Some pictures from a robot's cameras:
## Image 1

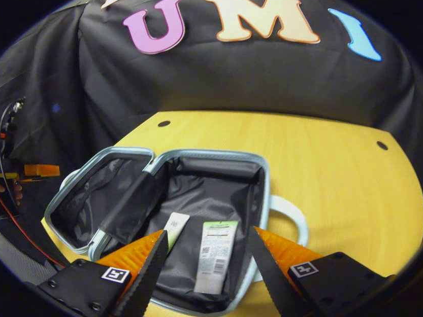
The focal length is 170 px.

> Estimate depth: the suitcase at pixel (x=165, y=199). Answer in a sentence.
The range from the camera to the suitcase at pixel (x=165, y=199) is 324 mm.
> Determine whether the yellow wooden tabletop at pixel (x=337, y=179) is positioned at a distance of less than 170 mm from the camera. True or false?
false
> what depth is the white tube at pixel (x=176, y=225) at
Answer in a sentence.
The z-distance from the camera to the white tube at pixel (x=176, y=225) is 267 mm.
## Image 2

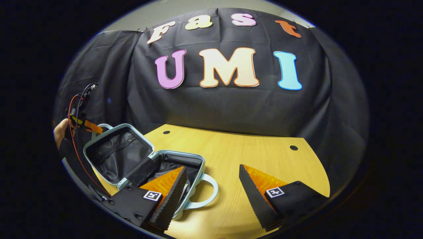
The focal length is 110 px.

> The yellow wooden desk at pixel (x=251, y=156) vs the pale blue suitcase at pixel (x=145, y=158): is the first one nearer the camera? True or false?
false
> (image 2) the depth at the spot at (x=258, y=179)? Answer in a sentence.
The z-distance from the camera to the spot at (x=258, y=179) is 96 mm.
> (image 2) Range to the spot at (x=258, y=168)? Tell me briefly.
The spot at (x=258, y=168) is at a depth of 383 mm.
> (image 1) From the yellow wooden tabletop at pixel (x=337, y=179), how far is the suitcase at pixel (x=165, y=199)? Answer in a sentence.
distance from the yellow wooden tabletop at pixel (x=337, y=179) to the suitcase at pixel (x=165, y=199) is roughly 416 mm
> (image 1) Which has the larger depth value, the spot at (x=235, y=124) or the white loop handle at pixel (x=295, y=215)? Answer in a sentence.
Between the spot at (x=235, y=124) and the white loop handle at pixel (x=295, y=215), the more distant from the lens is the spot at (x=235, y=124).
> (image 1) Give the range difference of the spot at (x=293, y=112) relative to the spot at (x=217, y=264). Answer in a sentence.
Depth-wise, the spot at (x=293, y=112) exceeds the spot at (x=217, y=264) by 354 mm.
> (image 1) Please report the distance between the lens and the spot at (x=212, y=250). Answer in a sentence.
The z-distance from the camera to the spot at (x=212, y=250) is 219 mm.
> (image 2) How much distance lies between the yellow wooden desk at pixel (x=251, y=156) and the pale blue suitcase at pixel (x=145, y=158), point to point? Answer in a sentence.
The actual distance between the yellow wooden desk at pixel (x=251, y=156) and the pale blue suitcase at pixel (x=145, y=158) is close to 475 mm.
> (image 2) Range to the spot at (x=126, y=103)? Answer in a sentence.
From the lens, the spot at (x=126, y=103) is about 684 mm away.
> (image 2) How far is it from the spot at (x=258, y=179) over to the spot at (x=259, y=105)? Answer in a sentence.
The segment joining the spot at (x=258, y=179) and the spot at (x=259, y=105) has a length of 567 mm.
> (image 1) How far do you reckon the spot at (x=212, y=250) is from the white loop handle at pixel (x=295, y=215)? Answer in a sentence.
The estimated distance from the white loop handle at pixel (x=295, y=215) to the spot at (x=212, y=250) is 146 mm.
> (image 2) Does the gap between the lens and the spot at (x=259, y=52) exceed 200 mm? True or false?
true
